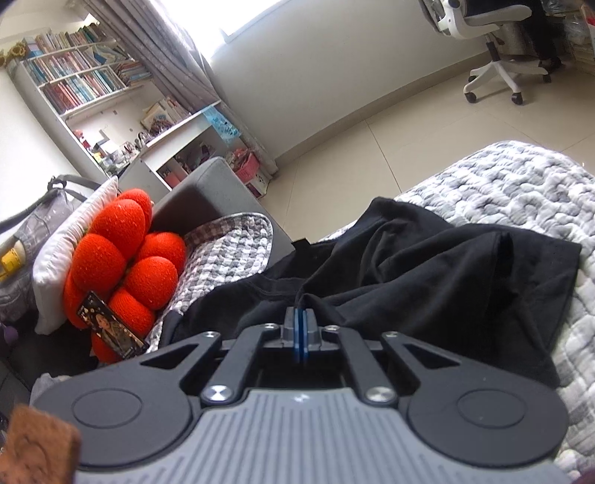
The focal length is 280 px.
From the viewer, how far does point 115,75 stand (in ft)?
4.22

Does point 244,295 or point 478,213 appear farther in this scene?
point 244,295

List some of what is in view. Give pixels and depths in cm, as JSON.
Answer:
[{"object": "cover", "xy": [521, 194], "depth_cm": 18.3}]

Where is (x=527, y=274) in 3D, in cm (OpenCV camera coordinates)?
(14.9, 1.8, 13.5)

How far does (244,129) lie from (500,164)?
1.91 meters

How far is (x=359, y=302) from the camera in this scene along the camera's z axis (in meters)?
0.15

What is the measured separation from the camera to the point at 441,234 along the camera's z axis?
18.2cm

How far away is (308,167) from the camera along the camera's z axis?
5.896ft

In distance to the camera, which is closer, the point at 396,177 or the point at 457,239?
the point at 457,239

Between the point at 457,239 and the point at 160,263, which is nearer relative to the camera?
the point at 457,239

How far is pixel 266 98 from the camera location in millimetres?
1821

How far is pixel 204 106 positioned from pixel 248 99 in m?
0.34

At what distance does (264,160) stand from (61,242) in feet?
5.56

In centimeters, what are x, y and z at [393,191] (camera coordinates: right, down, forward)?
(37.4, -22.1, 104.3)

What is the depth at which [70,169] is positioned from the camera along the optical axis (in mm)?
1003

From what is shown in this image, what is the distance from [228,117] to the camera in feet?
5.85

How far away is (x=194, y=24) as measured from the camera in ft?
4.75

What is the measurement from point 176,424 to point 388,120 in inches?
73.48
